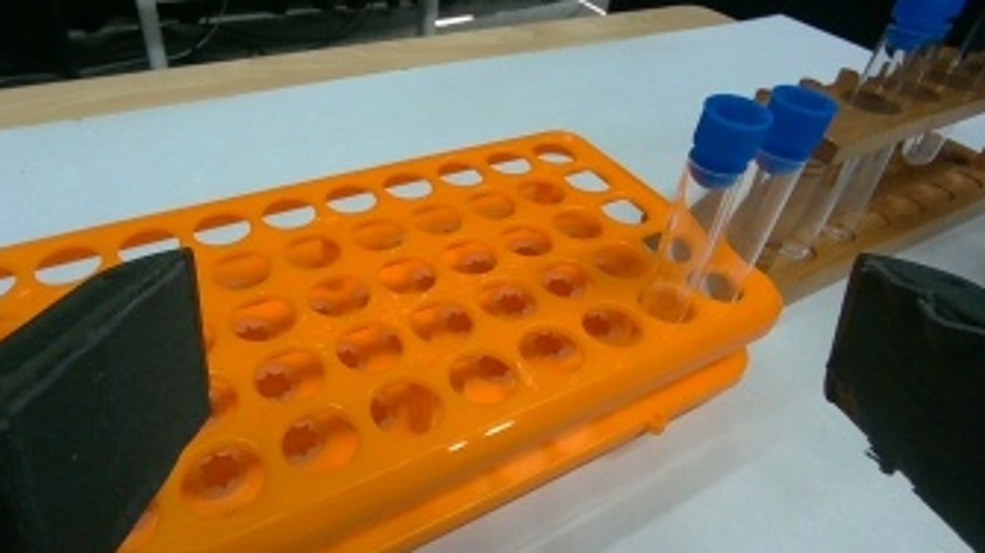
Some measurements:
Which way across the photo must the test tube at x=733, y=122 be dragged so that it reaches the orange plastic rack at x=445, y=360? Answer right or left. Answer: Left
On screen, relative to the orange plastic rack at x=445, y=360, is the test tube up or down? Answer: Up
